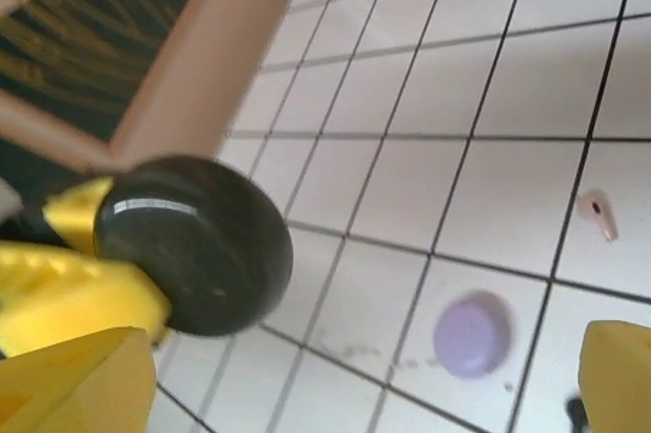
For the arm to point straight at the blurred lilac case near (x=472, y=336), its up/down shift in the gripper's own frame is 193 mm down.
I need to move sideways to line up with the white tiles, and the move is 123 mm right.
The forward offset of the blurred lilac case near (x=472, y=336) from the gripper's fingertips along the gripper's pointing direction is 196 mm.
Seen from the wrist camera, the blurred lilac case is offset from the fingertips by 73 mm right.
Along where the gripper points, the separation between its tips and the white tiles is 351 mm.
